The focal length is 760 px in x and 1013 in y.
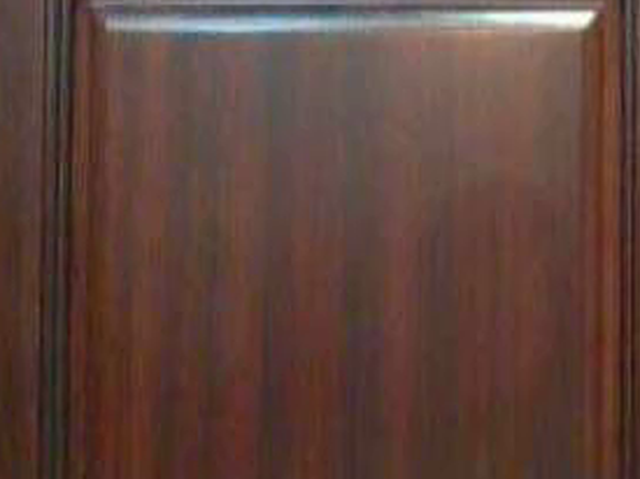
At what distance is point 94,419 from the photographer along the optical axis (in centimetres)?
58.1

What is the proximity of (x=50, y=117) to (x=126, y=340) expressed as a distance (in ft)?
0.451

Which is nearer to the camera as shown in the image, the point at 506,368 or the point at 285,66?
the point at 506,368

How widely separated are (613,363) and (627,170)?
0.106 metres

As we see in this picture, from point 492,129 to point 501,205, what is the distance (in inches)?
1.69

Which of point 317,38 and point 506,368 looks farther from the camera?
point 317,38

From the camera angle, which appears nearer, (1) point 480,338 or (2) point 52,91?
(1) point 480,338

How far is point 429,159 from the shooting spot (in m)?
0.550

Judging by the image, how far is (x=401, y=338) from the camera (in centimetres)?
54.6

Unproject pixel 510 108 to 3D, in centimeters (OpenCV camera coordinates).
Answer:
(14.1, -7.2, 54.3)

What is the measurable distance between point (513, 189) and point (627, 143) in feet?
0.286

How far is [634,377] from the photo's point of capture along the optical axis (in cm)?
51.6

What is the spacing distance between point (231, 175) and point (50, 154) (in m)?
0.136

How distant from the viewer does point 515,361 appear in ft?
1.742

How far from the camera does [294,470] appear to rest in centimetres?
55.4

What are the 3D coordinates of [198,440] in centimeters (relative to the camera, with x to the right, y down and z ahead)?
(-8.6, 11.1, 56.7)

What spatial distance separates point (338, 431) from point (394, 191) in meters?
0.137

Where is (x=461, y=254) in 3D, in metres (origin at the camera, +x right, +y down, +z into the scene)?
(0.105, 0.009, 0.542)

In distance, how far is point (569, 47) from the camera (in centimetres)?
53.8

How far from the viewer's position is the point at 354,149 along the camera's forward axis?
22.05 inches

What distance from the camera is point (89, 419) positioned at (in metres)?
0.581
